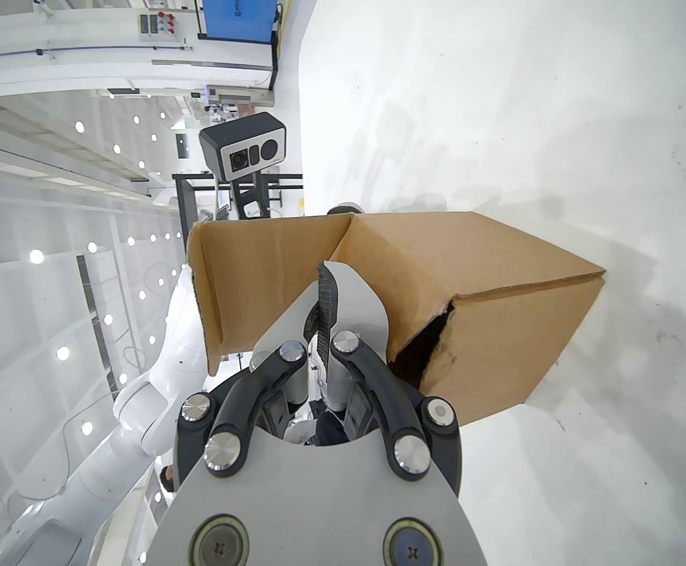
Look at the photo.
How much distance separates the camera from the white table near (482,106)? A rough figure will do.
0.14m

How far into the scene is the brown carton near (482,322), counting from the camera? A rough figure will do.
0.08m

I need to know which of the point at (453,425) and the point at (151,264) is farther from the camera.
The point at (151,264)

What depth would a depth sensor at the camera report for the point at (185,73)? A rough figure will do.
3.19m

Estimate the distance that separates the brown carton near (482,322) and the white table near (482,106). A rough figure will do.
0.13m

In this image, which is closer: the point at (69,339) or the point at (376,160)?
The point at (376,160)

